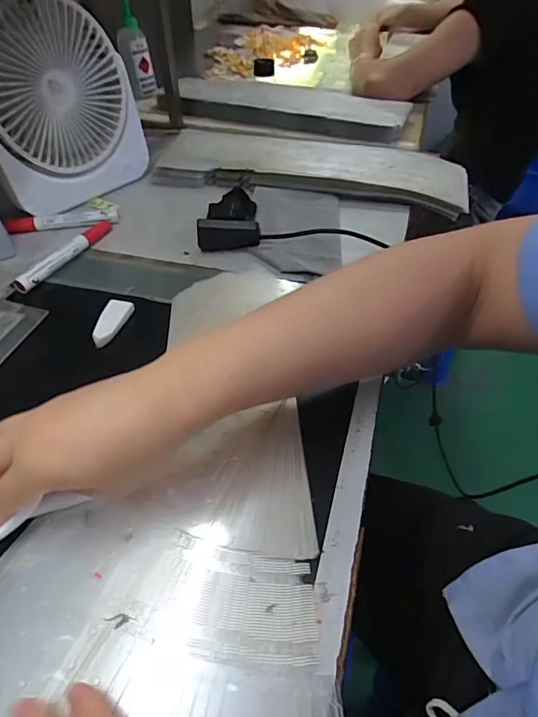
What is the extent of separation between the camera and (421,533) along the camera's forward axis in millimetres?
499

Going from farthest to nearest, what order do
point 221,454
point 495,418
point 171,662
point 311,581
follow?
point 495,418
point 221,454
point 311,581
point 171,662

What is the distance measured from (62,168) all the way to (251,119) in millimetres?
365

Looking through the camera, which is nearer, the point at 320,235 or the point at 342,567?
the point at 342,567

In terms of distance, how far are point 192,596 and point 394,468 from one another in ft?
3.582

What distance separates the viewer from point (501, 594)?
1.332 ft

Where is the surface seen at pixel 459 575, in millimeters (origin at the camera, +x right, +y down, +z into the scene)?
(204, 233, 449)

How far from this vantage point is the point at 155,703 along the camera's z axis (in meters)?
0.214

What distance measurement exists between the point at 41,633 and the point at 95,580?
0.124ft

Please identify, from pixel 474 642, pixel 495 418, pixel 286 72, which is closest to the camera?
pixel 474 642

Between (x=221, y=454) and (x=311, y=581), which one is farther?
(x=221, y=454)

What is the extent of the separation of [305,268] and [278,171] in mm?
200

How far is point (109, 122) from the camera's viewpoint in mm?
584

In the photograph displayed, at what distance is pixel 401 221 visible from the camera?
601 mm

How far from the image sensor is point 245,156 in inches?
25.91

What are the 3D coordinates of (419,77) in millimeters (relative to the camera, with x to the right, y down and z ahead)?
(295, -543, 919)

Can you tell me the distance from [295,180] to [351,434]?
403 millimetres

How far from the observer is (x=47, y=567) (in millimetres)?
270

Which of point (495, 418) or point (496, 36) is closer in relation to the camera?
point (496, 36)

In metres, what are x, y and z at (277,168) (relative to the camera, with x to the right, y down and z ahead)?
(0.011, -0.252, 0.621)

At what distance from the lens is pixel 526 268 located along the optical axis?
28.0 centimetres

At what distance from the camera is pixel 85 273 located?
0.506 meters

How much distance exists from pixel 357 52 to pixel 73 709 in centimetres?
134.1
